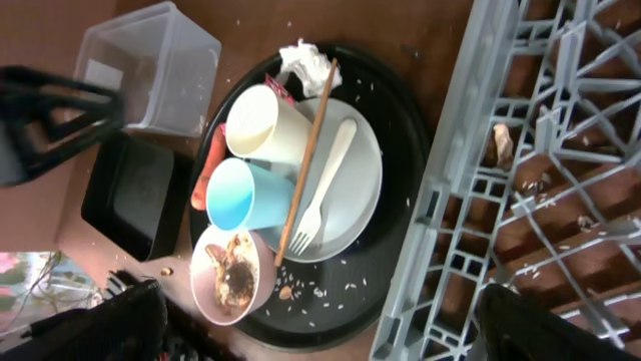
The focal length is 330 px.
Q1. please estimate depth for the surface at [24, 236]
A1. 0.774 m

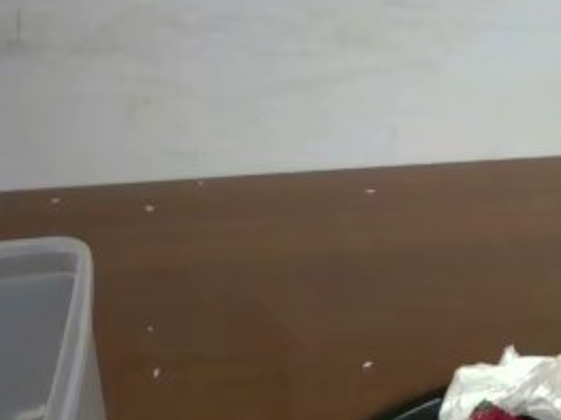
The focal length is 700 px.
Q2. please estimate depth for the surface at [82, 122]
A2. 0.607 m

